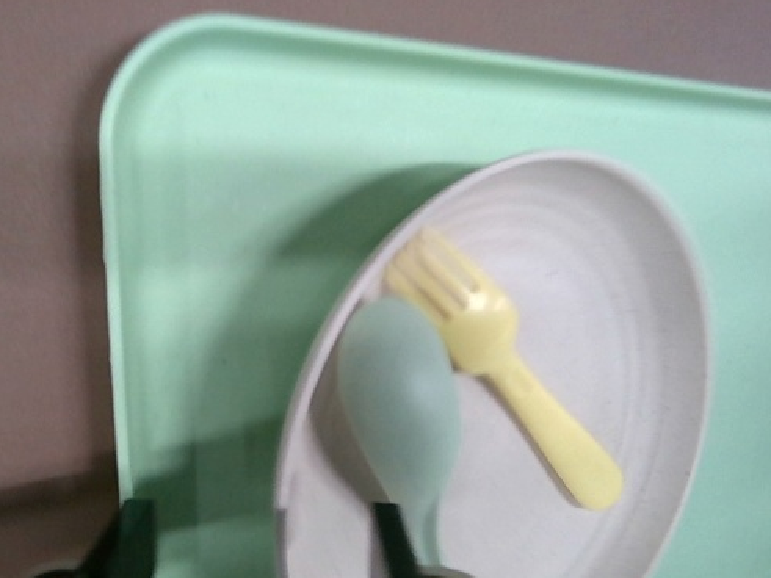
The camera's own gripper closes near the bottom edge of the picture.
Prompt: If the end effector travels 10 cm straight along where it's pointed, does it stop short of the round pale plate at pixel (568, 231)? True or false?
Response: false

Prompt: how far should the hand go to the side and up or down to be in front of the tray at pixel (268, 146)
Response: 0 cm to the right and 11 cm up should do it.

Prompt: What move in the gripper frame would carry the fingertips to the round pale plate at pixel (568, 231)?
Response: The TCP reaches the round pale plate at pixel (568, 231) after a tool-frame translation of 10 cm to the right, 9 cm up and 5 cm forward.

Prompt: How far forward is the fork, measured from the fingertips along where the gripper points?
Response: 3 cm forward.

